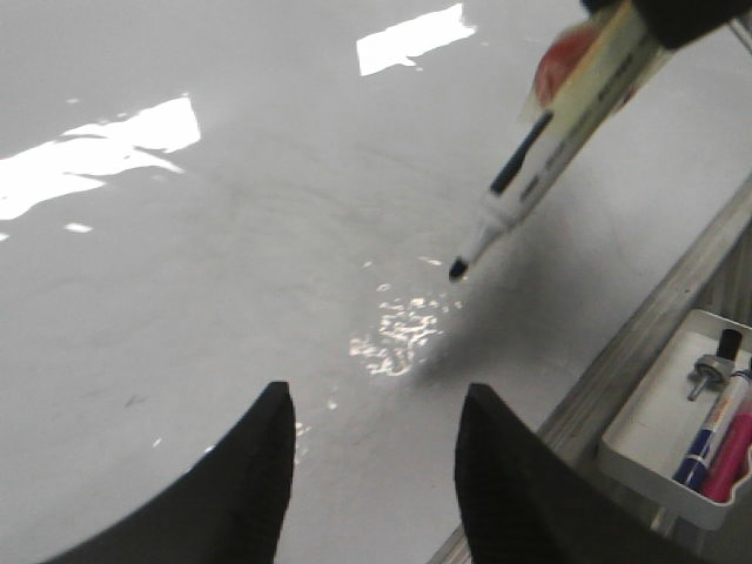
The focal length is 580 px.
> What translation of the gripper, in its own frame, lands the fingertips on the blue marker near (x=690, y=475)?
Right 22.0 cm, then down 20.9 cm, then forward 22.5 cm
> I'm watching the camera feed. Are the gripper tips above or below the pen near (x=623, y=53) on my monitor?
Below
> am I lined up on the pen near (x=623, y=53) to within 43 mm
Nope
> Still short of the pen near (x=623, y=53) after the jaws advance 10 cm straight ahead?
Nope
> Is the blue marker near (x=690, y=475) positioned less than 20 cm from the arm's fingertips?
Nope
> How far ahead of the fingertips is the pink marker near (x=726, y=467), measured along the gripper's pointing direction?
22.9 cm
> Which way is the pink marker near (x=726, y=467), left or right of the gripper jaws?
Right
